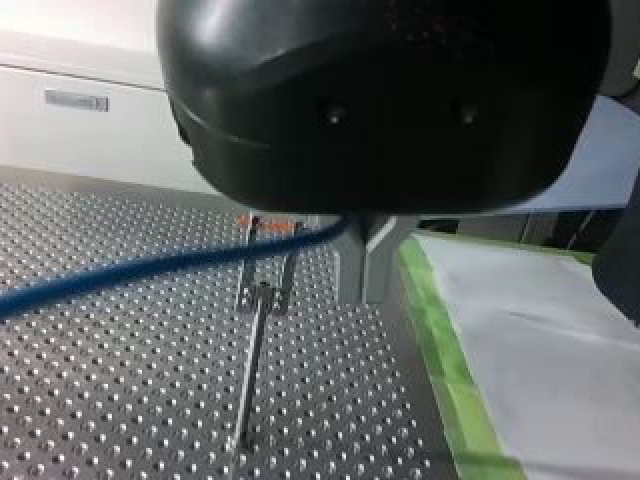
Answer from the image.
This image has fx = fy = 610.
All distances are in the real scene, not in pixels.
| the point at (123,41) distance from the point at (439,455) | 123 centimeters. |
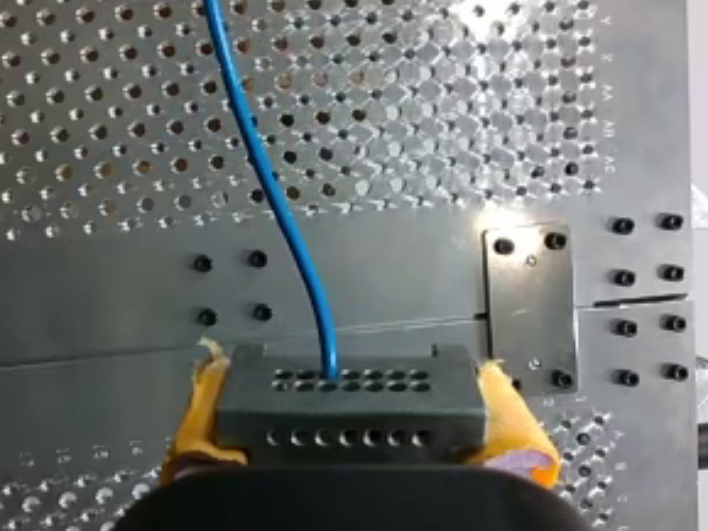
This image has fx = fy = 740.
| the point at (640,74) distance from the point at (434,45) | 12 centimeters. |
